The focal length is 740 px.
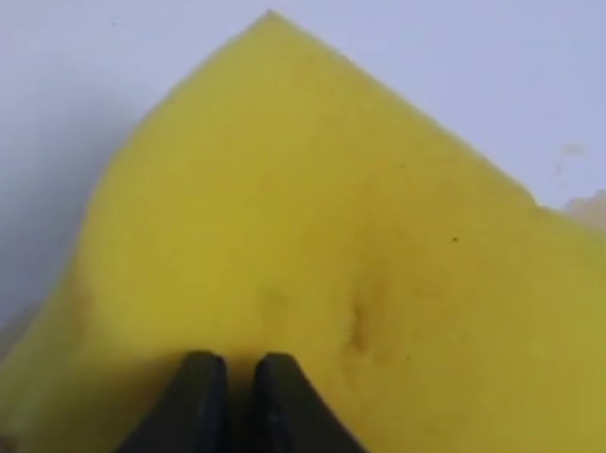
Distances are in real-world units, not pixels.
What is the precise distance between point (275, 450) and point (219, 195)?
0.228 ft

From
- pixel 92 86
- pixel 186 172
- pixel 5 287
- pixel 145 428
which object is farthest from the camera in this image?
pixel 92 86

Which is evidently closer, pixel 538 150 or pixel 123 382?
pixel 123 382

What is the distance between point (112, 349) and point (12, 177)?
0.310 feet

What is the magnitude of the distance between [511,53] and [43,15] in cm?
16.0

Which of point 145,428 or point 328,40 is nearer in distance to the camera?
point 145,428

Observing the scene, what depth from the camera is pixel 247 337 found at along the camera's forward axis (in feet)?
0.451

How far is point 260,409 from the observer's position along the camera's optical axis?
0.100m

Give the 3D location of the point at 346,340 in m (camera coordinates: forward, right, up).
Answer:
(0.150, 0.009, -0.023)

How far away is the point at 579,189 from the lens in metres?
0.246

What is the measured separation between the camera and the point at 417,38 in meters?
0.265

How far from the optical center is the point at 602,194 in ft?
0.810

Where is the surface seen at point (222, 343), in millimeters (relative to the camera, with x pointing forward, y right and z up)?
(134, -15, -21)

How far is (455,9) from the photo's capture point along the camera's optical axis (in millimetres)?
277

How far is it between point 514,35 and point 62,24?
157 millimetres

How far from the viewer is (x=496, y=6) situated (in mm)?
283

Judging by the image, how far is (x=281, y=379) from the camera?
106 millimetres
